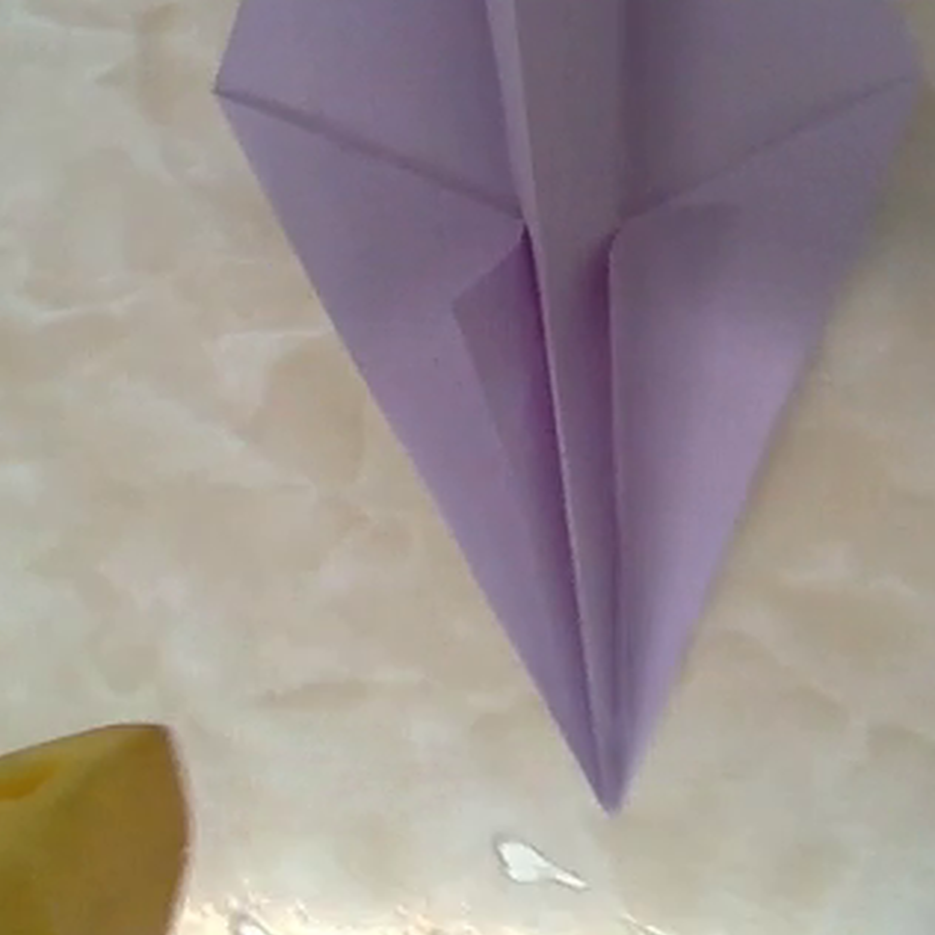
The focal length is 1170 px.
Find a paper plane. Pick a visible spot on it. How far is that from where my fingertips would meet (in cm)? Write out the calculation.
Where the fingertips would meet: at (612, 786), depth ~ 9.3 cm
Paper plane: at (578, 217), depth ~ 20.6 cm
Ahead = object depth - fingertip depth = 20.6 - 9.3 = 11.3 cm
Right of the fingertips ~ -0.5 cm
Down from the fingertips ~ -5.8 cm
Distance = sqrt(ahead**2 + right**2 + down**2) = sqrt(11.3**2 + (-0.5)**2 + (-5.8)**2) = 12.7 cm
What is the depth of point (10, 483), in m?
0.219
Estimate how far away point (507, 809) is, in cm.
20.7
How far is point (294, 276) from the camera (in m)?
0.214
